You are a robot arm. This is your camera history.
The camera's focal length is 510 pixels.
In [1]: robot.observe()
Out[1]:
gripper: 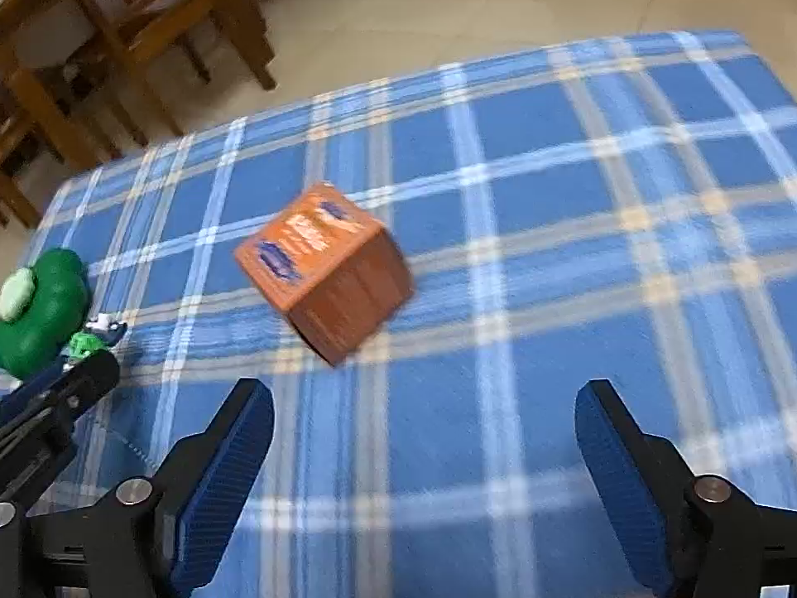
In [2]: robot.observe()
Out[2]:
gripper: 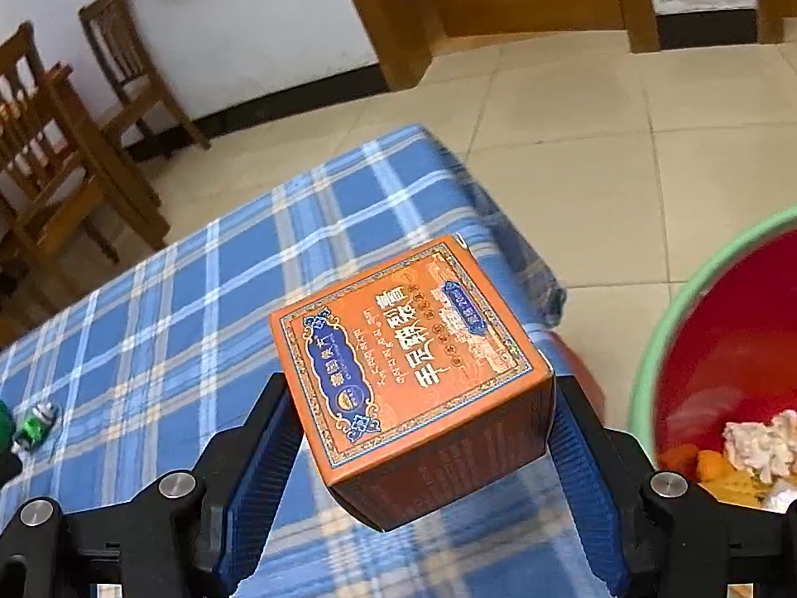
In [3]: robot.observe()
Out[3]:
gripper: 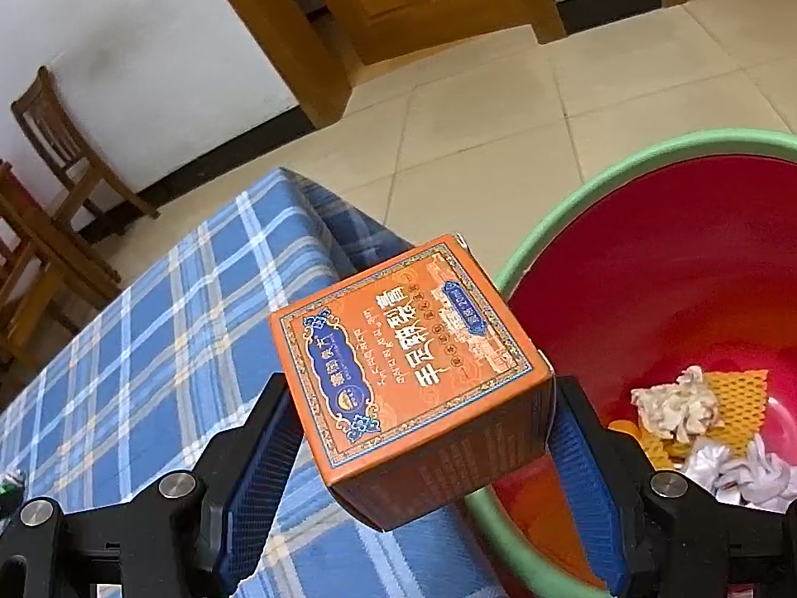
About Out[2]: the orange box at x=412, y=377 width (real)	0.047 metres
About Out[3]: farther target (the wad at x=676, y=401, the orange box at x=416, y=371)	the wad
